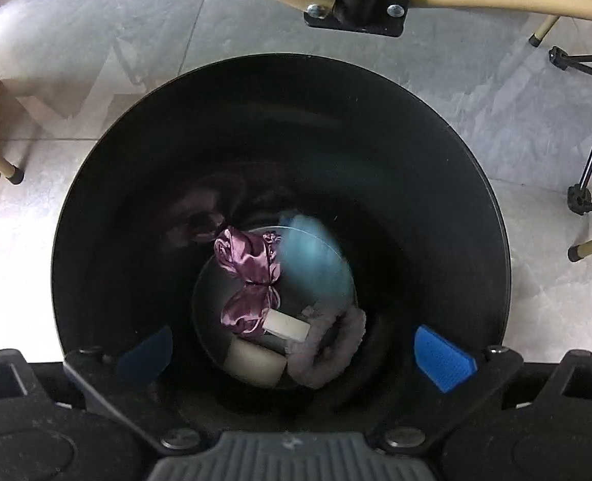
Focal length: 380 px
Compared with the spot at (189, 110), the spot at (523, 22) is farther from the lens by 387 mm.
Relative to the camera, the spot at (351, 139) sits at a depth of 235 mm.
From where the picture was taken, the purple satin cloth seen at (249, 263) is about 379 mm away.
